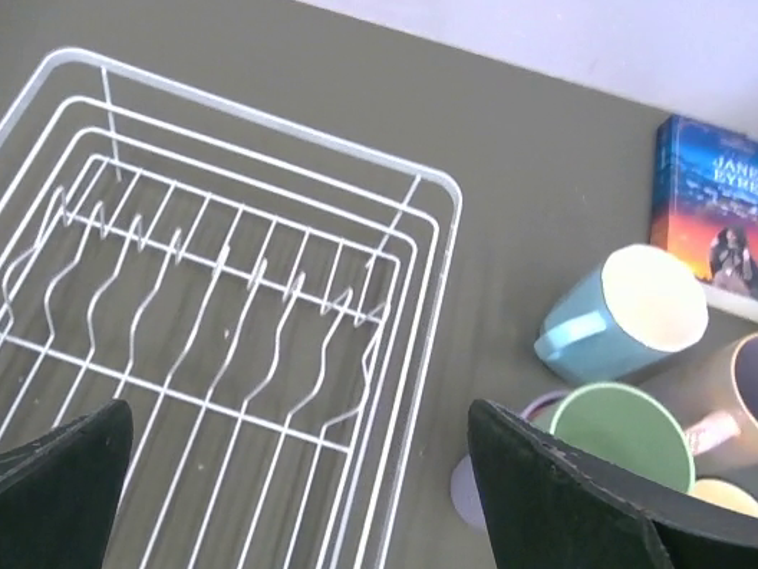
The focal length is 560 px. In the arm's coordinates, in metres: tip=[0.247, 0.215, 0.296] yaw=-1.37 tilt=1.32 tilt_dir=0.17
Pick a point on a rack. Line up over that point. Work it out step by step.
Rack: pixel (187, 272)
Going straight down, the gripper lands at: (249, 530)
Error right in the picture ≈ -0.061 m
Error up in the picture ≈ 0.198 m
Picture right, in the arm's axes = (cos(yaw), sin(yaw)) = (cos(-1.37), sin(-1.37)) = (0.199, -0.980)
Picture up, in the arm's axes = (-sin(yaw), cos(yaw)) = (0.980, 0.199)
Move = error right × picture right + error up × picture up = -0.061 × (0.199, -0.980) + 0.198 × (0.980, 0.199) = (0.182, 0.099) m
New position = tip + move = (0.247, 0.215) + (0.182, 0.099) = (0.429, 0.314) m
Length of the move = √(0.182² + 0.099²) = 0.207 m
Lined up before moving (within 0.02 m)? 0.207 ≥ 0.02, so no
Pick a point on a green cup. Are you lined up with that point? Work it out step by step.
Green cup: pixel (615, 423)
Going straight down, the gripper lands at: (249, 530)
Error right in the picture ≈ 0.200 m
Error up in the picture ≈ 0.047 m
Picture right, in the arm's axes = (cos(yaw), sin(yaw)) = (cos(-1.37), sin(-1.37)) = (0.199, -0.980)
Picture up, in the arm's axes = (-sin(yaw), cos(yaw)) = (0.980, 0.199)
Move = error right × picture right + error up × picture up = 0.200 × (0.199, -0.980) + 0.047 × (0.980, 0.199) = (0.086, -0.187) m
New position = tip + move = (0.247, 0.215) + (0.086, -0.187) = (0.333, 0.028) m
Length of the move = √(0.086² + (-0.187)²) = 0.206 m
Lined up (within 0.02 m)? 0.206 ≥ 0.02, so no
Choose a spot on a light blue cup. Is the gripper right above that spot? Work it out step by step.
Light blue cup: pixel (636, 309)
Going straight down, the gripper lands at: (249, 530)
Error right in the picture ≈ 0.259 m
Error up in the picture ≈ 0.139 m
Picture right, in the arm's axes = (cos(yaw), sin(yaw)) = (cos(-1.37), sin(-1.37)) = (0.199, -0.980)
Picture up, in the arm's axes = (-sin(yaw), cos(yaw)) = (0.980, 0.199)
Move = error right × picture right + error up × picture up = 0.259 × (0.199, -0.980) + 0.139 × (0.980, 0.199) = (0.188, -0.226) m
New position = tip + move = (0.247, 0.215) + (0.188, -0.226) = (0.435, -0.011) m
Length of the move = √(0.188² + (-0.226)²) = 0.294 m
Lined up (within 0.02 m)? 0.294 ≥ 0.02, so no
